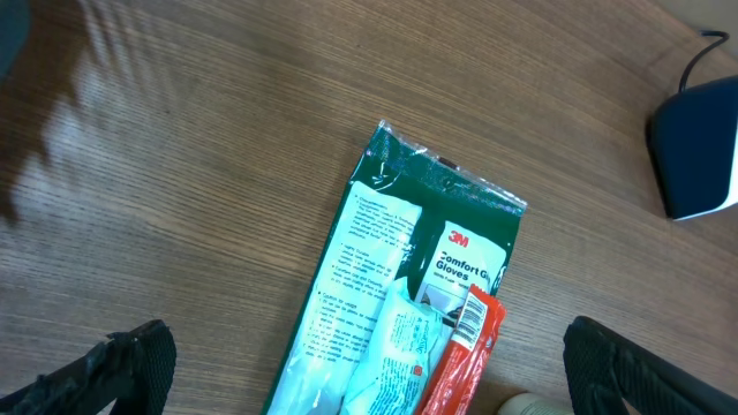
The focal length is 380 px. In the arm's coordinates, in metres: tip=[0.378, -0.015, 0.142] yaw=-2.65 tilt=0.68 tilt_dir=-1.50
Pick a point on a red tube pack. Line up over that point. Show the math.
Red tube pack: pixel (459, 369)
Going straight down, the gripper lands at: (291, 295)
Offset right in the image ≈ 0.092 m
Offset up in the image ≈ -0.040 m
Image right, in the arm's axes = (cos(yaw), sin(yaw)) = (cos(-2.65), sin(-2.65)) = (-0.882, -0.472)
Image up, in the arm's axes = (-sin(yaw), cos(yaw)) = (0.472, -0.882)
Move = offset right × image right + offset up × image up = 0.092 × (-0.882, -0.472) + (-0.040) × (0.472, -0.882) = (-0.100, -0.008) m
Goal = tip + move = (0.378, -0.015) + (-0.100, -0.008) = (0.278, -0.023) m
Distance to move = √((-0.100)² + (-0.008)²) = 0.100 m
Already lined up (within 0.02 m)? 0.100 ≥ 0.02, so no
